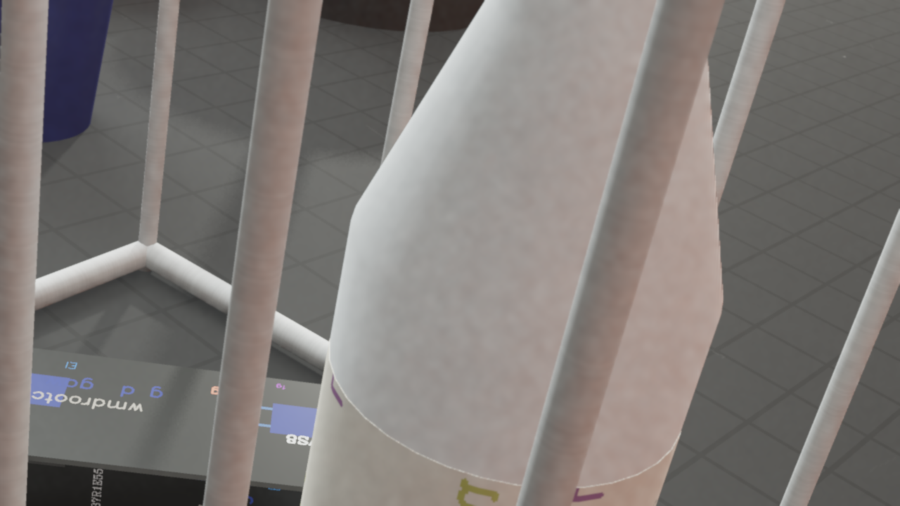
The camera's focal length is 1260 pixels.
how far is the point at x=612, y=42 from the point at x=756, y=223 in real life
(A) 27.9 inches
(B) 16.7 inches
B

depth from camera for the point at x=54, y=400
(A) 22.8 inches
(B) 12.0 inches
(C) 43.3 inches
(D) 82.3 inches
B

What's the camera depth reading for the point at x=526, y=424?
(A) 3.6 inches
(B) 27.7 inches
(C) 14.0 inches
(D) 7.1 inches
D

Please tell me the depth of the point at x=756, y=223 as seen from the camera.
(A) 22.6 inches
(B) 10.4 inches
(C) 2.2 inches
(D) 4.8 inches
A

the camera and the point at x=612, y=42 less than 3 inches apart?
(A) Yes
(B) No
B

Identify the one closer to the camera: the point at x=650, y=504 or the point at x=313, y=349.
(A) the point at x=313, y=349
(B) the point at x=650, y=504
B

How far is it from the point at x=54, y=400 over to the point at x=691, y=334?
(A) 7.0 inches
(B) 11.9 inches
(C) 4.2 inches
A

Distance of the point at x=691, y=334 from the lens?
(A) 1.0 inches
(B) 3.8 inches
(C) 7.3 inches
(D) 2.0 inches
C

